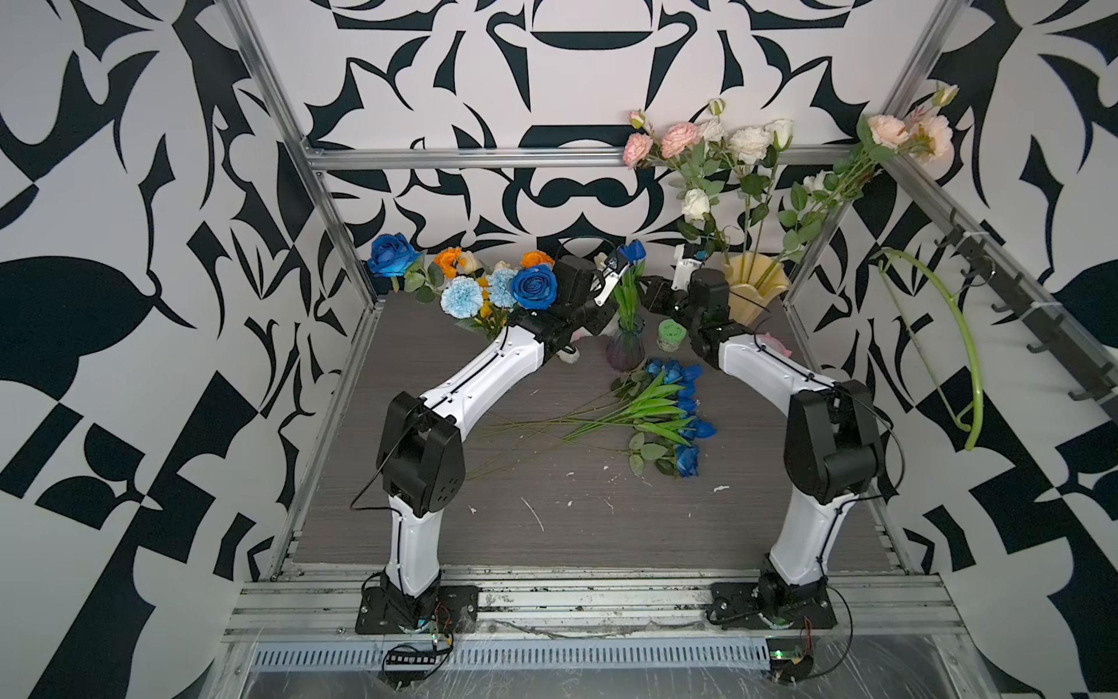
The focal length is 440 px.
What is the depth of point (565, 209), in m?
1.071
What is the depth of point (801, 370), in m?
0.588
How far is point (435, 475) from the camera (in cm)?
48.8
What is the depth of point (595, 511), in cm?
86.9
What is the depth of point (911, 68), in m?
0.821
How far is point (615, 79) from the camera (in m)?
0.845
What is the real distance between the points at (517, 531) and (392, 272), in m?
0.533
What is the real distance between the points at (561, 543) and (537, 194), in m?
0.760
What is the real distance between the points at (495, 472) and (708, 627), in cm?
46.6
